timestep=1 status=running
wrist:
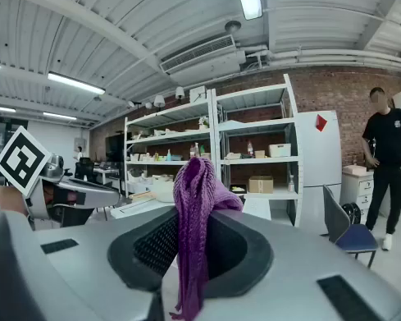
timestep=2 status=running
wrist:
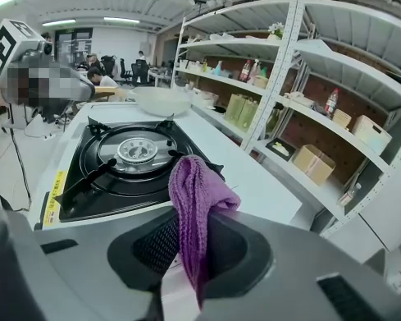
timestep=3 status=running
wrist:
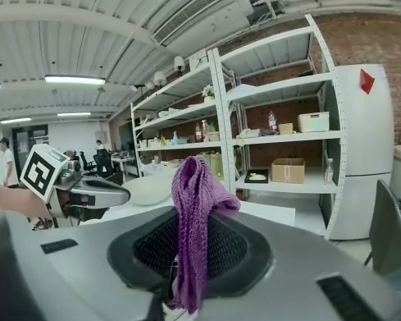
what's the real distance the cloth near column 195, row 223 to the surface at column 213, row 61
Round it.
That's roughly 5 feet.
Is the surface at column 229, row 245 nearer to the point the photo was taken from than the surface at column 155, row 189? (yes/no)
yes
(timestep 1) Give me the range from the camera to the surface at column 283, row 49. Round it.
Its depth is about 5 feet.
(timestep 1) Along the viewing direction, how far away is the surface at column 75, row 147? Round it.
The surface at column 75, row 147 sits about 13 feet away.
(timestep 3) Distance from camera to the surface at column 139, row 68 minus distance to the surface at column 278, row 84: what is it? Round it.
Around 5 feet deeper.
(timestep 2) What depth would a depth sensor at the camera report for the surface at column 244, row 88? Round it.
It's 3 feet away.
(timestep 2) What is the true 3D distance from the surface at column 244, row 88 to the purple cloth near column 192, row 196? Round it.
Roughly 4 feet in a straight line.
